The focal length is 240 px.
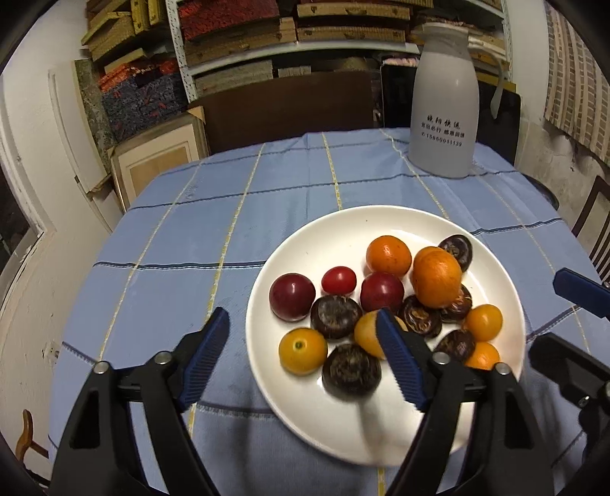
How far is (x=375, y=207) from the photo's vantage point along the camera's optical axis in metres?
0.261

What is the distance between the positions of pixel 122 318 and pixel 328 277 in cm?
26.7

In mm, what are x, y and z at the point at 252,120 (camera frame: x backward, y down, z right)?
(-983, -623, -236)

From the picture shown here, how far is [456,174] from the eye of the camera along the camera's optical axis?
1.167 ft

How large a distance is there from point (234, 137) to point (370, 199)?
3.092 ft

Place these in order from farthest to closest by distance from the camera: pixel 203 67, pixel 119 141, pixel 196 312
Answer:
1. pixel 119 141
2. pixel 203 67
3. pixel 196 312

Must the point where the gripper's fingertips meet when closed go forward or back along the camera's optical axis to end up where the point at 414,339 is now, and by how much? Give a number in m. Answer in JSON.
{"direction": "back", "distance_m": 0.047}

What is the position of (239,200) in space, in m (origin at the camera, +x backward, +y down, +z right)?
(-0.379, -0.084, -0.105)

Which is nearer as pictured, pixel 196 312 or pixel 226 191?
pixel 196 312

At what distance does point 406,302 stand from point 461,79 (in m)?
0.375

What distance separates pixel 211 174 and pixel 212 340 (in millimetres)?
474

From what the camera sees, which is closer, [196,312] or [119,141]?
[196,312]

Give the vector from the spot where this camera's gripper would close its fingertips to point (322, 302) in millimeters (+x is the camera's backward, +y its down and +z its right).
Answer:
(-58, 8, 17)

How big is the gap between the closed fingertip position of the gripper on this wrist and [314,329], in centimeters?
5.7

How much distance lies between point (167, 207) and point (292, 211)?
0.860 feet

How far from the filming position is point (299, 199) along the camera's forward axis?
0.360 metres

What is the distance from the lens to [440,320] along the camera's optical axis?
0.167 metres

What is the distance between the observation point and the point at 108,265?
0.998 feet

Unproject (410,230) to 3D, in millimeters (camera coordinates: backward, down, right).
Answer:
(-252, -24, 126)

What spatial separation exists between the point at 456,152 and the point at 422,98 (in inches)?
4.43

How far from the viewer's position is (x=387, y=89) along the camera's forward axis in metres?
0.862

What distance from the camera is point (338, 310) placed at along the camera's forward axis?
0.182 meters

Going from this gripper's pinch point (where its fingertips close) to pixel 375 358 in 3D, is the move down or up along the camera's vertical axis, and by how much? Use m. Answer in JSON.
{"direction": "down", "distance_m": 0.043}

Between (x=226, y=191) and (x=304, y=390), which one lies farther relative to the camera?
(x=226, y=191)

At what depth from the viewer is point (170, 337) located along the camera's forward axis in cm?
21.2

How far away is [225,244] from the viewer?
1.001 ft

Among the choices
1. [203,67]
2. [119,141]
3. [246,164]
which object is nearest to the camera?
[246,164]
